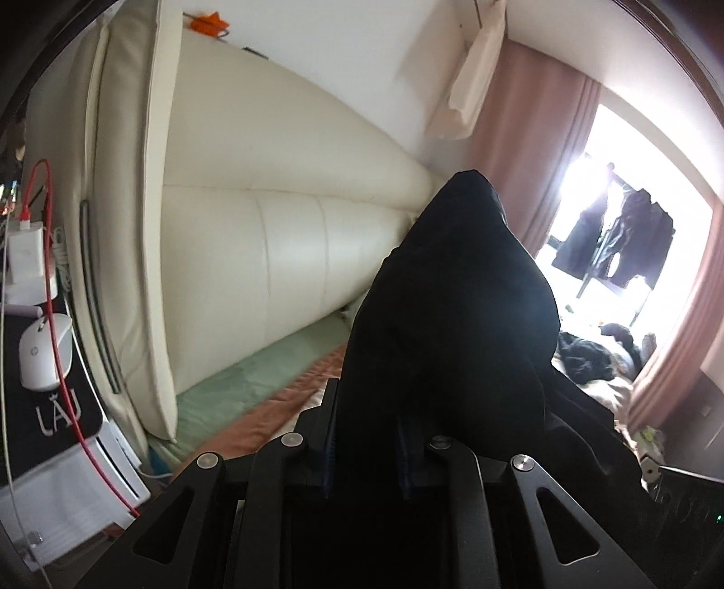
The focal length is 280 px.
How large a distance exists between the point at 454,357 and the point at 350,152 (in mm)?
689

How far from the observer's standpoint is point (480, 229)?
9.9cm

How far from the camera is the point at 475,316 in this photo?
0.306 ft

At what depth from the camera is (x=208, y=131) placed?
0.278 m

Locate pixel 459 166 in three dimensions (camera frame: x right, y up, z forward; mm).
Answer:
(596, 910, 1457)

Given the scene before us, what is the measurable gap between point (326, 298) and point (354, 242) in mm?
191

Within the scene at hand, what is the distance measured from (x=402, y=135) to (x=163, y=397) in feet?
4.212

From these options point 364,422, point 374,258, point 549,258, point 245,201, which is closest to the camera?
point 364,422

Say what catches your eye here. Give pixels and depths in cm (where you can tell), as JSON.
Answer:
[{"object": "white mouse", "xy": [43, 354]}, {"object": "cream padded headboard", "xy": [272, 227], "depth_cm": 48.1}, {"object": "large black garment", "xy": [453, 317], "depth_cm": 9.2}]

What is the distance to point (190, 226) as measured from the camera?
1.032 feet

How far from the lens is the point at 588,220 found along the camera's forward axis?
141.2cm

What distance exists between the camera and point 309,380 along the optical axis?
0.639 m

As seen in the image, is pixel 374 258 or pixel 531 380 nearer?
pixel 531 380

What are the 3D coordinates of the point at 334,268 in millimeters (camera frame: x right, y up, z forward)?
(-75, 121, 728)

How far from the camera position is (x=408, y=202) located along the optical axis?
46.88 inches

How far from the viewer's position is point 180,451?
0.357 meters

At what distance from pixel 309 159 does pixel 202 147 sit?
273 mm

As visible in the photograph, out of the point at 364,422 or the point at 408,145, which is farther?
the point at 408,145
